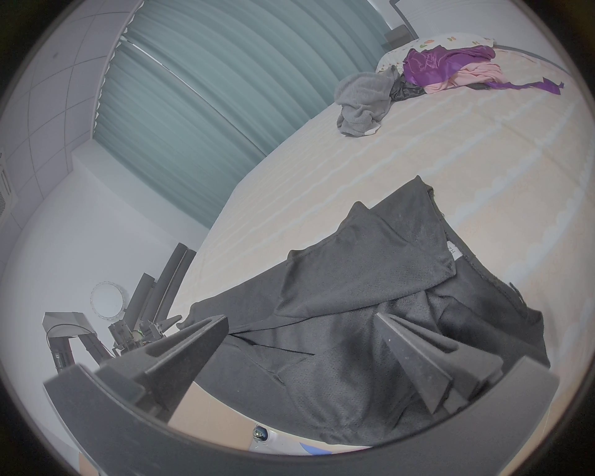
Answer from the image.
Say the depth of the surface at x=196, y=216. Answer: ~225.6 cm
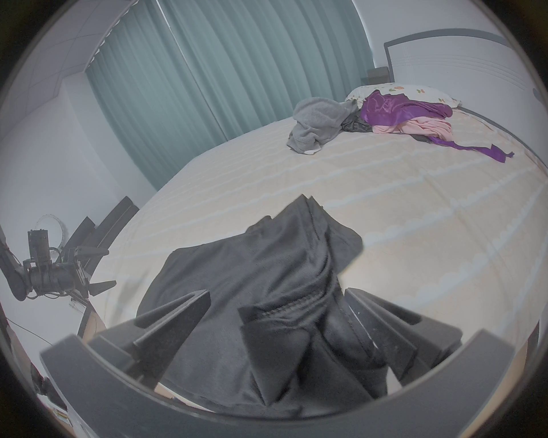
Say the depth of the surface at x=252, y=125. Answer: ~136.4 cm
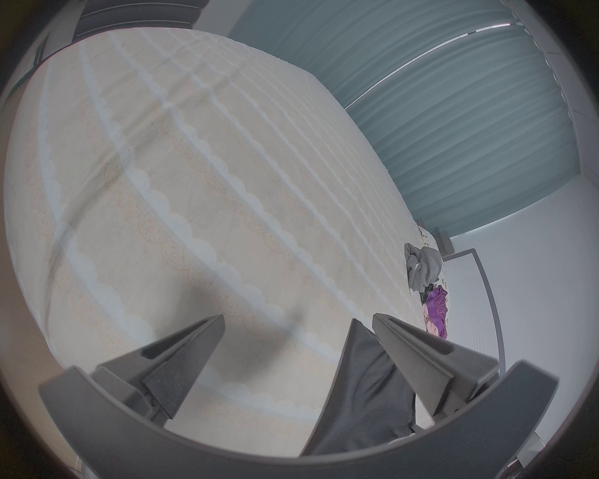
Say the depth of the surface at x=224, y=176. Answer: ~15.6 cm
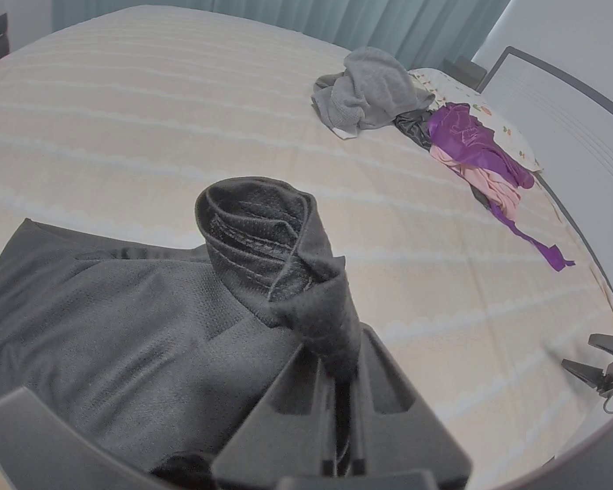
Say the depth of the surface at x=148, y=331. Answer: ~12.5 cm
